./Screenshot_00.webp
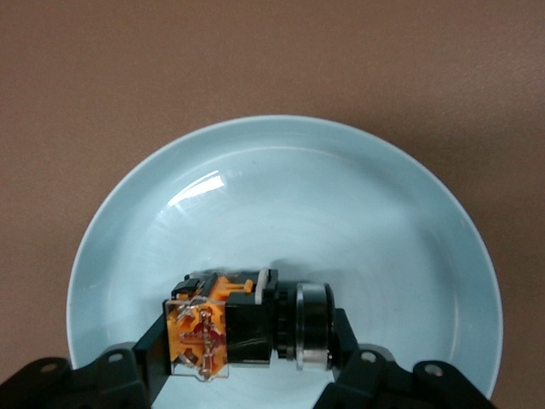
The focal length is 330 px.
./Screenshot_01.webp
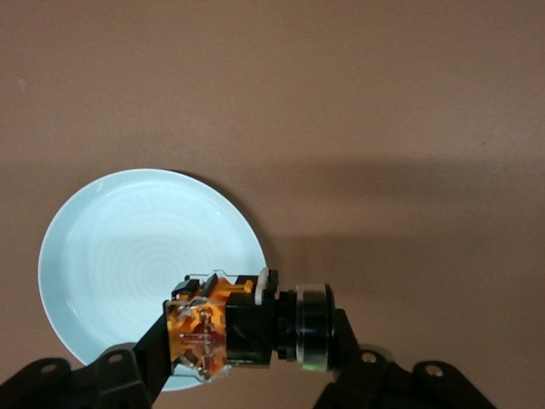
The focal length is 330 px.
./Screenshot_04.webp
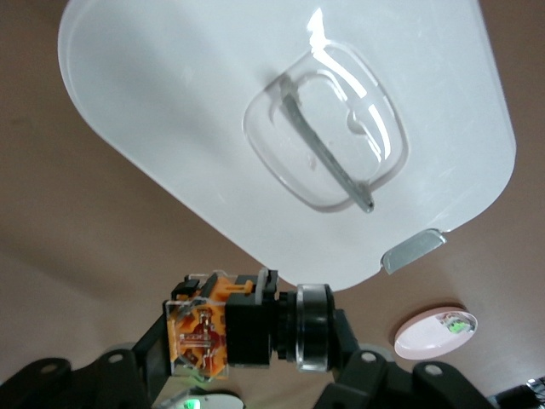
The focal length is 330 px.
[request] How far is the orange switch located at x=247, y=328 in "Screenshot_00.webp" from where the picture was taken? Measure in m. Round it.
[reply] 0.12 m from the camera.
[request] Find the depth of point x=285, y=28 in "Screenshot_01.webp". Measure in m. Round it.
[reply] Point x=285, y=28 in "Screenshot_01.webp" sits about 0.25 m away.
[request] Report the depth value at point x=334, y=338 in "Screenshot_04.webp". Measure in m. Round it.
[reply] Roughly 0.13 m from the viewpoint.
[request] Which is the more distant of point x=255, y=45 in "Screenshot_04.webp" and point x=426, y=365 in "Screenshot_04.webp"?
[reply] I'd go with point x=255, y=45 in "Screenshot_04.webp".
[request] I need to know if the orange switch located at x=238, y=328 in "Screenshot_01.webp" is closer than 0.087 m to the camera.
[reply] No
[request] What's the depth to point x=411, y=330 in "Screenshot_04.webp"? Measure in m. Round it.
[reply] I'd estimate 0.67 m.
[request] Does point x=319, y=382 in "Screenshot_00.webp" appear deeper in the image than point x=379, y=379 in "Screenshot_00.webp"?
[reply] Yes
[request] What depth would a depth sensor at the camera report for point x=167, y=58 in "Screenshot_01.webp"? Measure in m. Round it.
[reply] Roughly 0.25 m.
